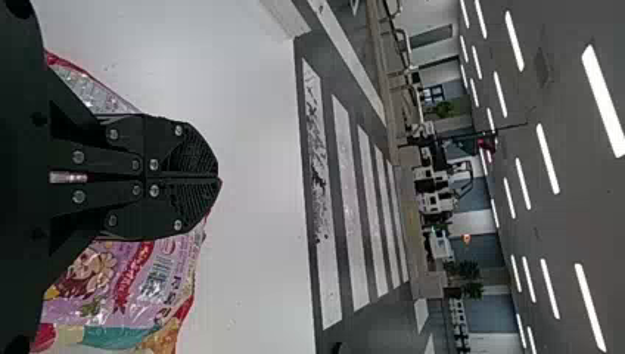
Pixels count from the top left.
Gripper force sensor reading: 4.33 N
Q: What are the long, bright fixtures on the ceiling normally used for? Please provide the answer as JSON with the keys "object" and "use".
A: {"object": "ceiling lights", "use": "illuminating an indoor space"}
Q: Identify the one closer to the camera: the spot at (487, 109) or the bag near (118, 283).
A: bag near (118, 283)
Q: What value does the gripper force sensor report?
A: The gripper force sensor reports 4.33 N.
Q: Work out how much farther the spot at (560, 25) lies from the camera than the spot at (301, 50) does. Measure in metres.
A: 1.26
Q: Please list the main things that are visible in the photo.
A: Black gripper, colourful plastic packaging, white surface, striped floor, ceiling lights, plants.
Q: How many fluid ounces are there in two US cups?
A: There are 16 US fluid ounces in two US cups.
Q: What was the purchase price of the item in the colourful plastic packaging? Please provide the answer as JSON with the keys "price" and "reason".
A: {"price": null, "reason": "The price cannot be determined from the photo."}
